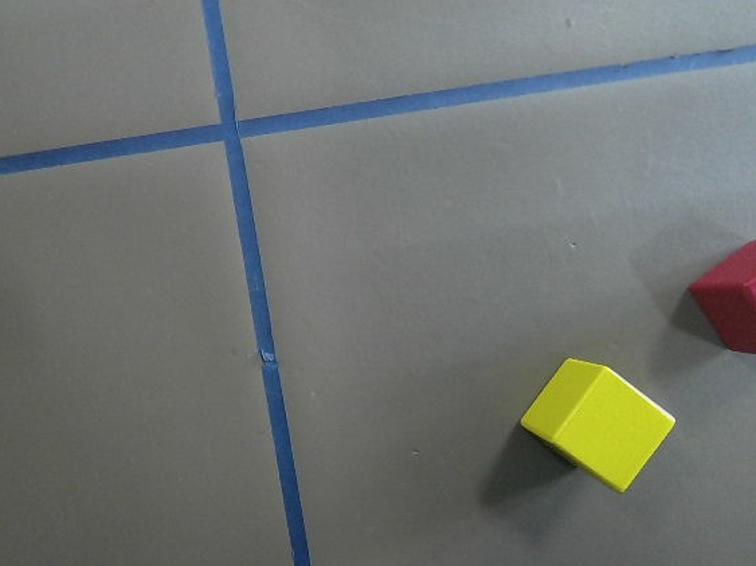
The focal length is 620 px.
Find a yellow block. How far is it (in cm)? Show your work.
Position in the image: (598, 424)
Opposite edges: (547, 384), (649, 458)
Apparent size = √((649 - 547)² + (458 - 384)²) = 126 px
Physical size ≈ 6.6 cm
Depth = focal length · physical size / apparent size = 620 · 6.6 / 126 = 32.5 cm
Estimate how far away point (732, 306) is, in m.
0.34
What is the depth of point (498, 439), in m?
0.37
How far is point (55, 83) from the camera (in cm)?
35.6
